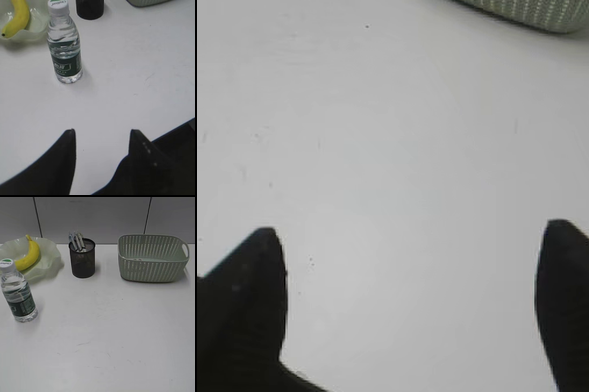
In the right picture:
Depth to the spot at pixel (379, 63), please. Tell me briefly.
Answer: Roughly 48.3 cm from the viewpoint.
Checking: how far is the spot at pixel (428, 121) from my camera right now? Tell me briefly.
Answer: Looks like 44.5 cm.
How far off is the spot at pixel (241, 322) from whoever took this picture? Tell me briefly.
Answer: I'd estimate 9.6 cm.
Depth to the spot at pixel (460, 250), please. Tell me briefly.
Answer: I'd estimate 38.0 cm.
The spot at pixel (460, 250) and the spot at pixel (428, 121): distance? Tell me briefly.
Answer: That's roughly 11.6 cm.
